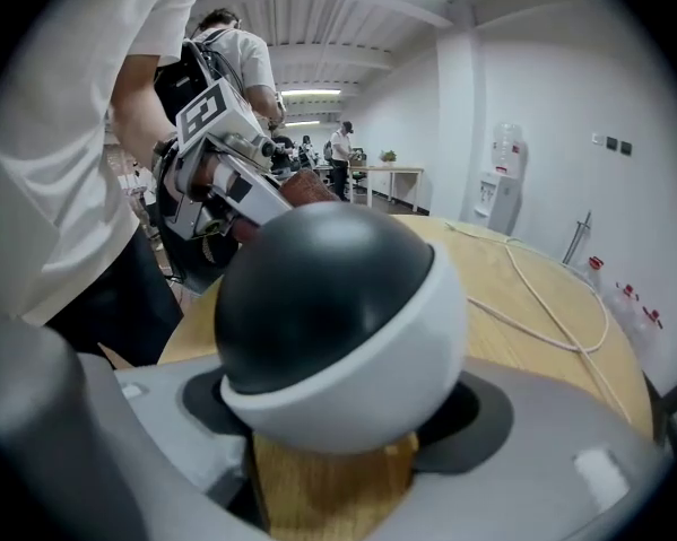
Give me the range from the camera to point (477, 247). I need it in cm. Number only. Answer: 23.3
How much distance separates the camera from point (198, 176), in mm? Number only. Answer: 122
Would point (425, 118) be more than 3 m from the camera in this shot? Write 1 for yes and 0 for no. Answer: 0
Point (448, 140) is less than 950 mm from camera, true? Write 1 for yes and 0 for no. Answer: 0
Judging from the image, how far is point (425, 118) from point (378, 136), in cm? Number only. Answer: 139.2
